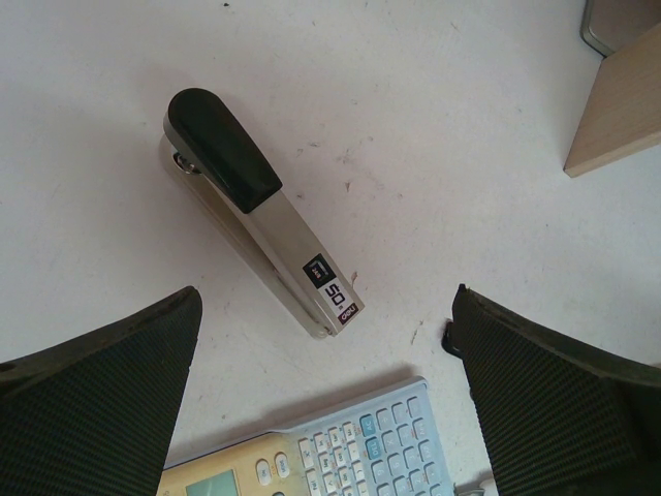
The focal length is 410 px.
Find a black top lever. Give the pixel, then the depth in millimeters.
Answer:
(223, 150), 193 mm
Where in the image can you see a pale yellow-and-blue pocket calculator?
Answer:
(341, 455)
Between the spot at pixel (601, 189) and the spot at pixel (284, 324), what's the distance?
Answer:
311 mm
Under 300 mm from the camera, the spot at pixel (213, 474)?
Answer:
yep
